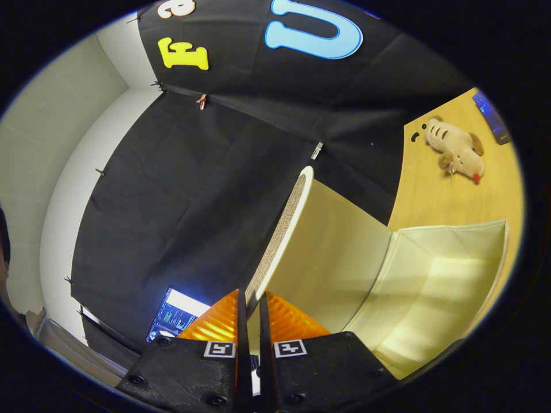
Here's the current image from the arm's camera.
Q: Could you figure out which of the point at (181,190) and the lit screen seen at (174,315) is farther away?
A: The point at (181,190)
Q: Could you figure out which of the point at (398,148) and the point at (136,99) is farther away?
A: The point at (136,99)
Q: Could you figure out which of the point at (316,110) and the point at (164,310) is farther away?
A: The point at (316,110)
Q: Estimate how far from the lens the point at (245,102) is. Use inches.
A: 34.7 inches
